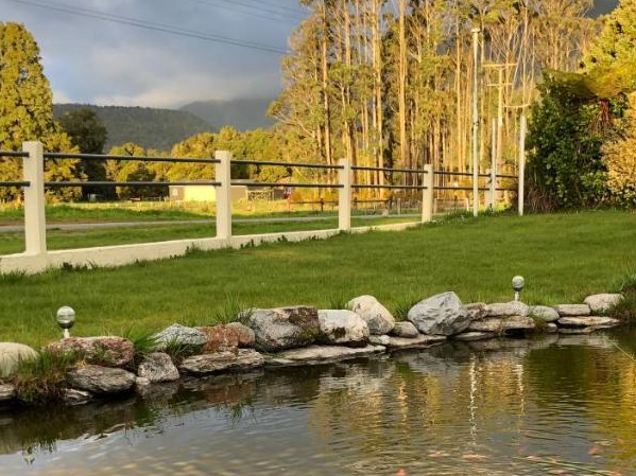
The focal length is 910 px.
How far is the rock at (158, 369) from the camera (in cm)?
635.2
